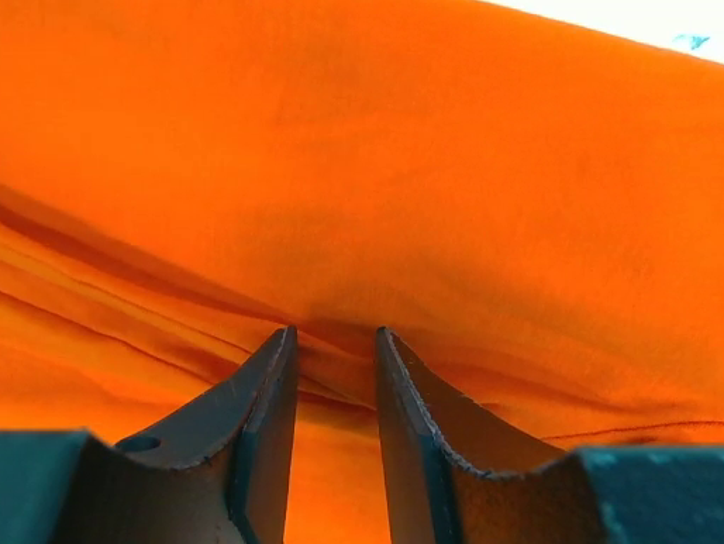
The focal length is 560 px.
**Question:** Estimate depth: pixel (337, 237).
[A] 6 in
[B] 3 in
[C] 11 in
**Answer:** A

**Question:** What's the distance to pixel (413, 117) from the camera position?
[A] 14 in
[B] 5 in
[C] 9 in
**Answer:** B

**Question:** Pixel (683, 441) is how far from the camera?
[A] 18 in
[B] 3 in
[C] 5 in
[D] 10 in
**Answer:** C

